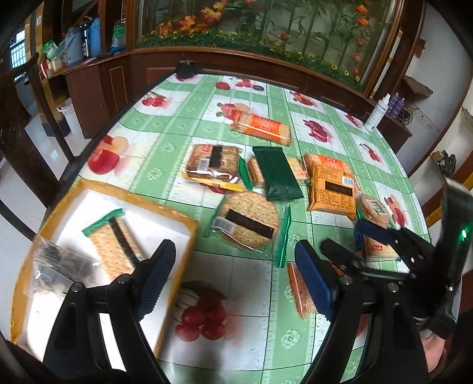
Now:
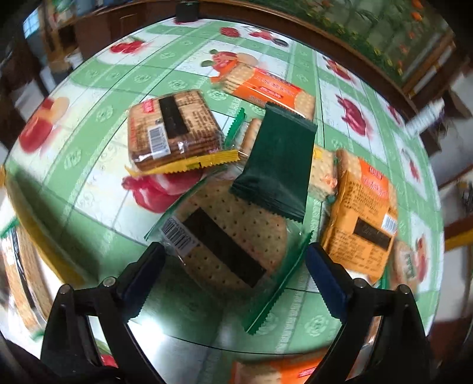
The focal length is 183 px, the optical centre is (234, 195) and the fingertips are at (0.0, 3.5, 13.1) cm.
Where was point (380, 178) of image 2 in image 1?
[335, 161]
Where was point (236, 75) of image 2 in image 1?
[244, 121]
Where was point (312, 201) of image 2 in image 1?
[301, 187]
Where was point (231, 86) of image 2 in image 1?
[242, 128]
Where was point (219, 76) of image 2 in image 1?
[234, 123]
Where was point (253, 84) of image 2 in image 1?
[255, 125]
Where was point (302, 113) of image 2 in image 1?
[284, 137]
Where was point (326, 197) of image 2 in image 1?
[304, 181]
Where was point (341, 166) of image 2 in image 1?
[308, 161]
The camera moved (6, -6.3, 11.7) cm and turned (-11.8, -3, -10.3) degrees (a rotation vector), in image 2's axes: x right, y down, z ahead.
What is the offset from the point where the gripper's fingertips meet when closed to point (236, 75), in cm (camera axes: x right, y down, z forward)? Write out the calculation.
In image 1: (244, 121)
Lens distortion: significant, but it mostly cancels in the depth
Corrected for the turn = (244, 121) rotated by (11.8, 3, 10.3) degrees = (274, 76)
Shift in x = 274 - 236 = 38 px
Pixels from centre = 274 - 234 = 40 px
Depth = (focal length * move right - pixels from centre * move ahead) / shift = (183 * 6 - 40 * 11.7) / 38 = (1098 - 468) / 38 = 630 / 38 = 16.6 cm
Right of the camera ~ 0.3 cm
Down from the camera ~ -12.9 cm
From the fingertips = (right, down, depth) - fingertips = (0.3, -12.9, 16.6) - (0.0, 3.5, 13.1) = (0.3, -16.4, 3.5) cm
Would closing now pinch that exact spot? no
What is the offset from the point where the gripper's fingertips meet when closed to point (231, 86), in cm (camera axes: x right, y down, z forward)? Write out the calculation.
In image 1: (242, 128)
Lens distortion: significant, but it mostly cancels in the depth
Corrected for the turn = (242, 128) rotated by (11.8, 3, 10.3) degrees = (270, 85)
Shift in x = 270 - 231 = 39 px
Pixels from centre = 270 - 234 = 36 px
Depth = (focal length * move right - pixels from centre * move ahead) / shift = (183 * 6 - 36 * 11.7) / 39 = (1098 - 421.2) / 39 = 676.8 / 39 = 17.4 cm
Right of the camera ~ -0.4 cm
Down from the camera ~ -11.8 cm
From the fingertips = (right, down, depth) - fingertips = (-0.4, -11.8, 17.4) - (0.0, 3.5, 13.1) = (-0.4, -15.3, 4.3) cm
Would closing now pinch that exact spot? no
